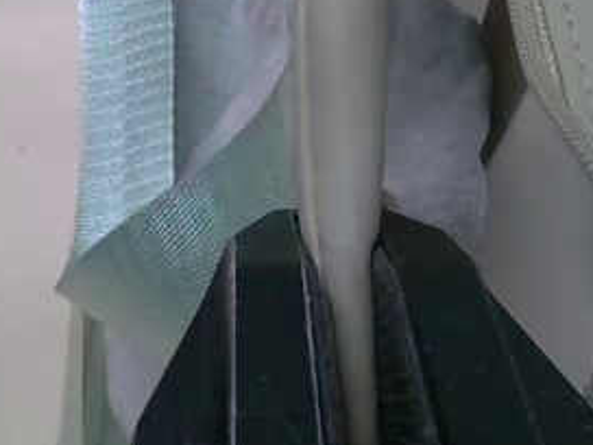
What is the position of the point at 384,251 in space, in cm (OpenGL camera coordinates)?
(0.8, -0.3, -7.7)

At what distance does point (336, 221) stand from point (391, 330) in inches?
0.48

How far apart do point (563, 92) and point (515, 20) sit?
11 millimetres

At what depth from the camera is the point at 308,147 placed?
3.30 inches

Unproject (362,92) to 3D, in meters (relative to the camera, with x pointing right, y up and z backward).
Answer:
(0.006, 0.013, -0.084)

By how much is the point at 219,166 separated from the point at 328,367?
0.173 feet

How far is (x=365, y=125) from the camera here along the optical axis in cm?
8.3

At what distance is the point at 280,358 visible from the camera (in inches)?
2.65

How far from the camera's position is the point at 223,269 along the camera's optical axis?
0.076 metres

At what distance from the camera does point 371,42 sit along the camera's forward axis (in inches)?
3.36

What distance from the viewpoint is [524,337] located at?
0.070 m

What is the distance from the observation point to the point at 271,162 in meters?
0.101

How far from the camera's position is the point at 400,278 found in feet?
0.242

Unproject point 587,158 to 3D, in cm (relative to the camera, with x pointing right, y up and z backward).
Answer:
(3.2, 0.7, -9.7)

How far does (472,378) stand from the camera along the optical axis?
6.7cm

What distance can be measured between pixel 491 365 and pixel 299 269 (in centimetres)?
1.8
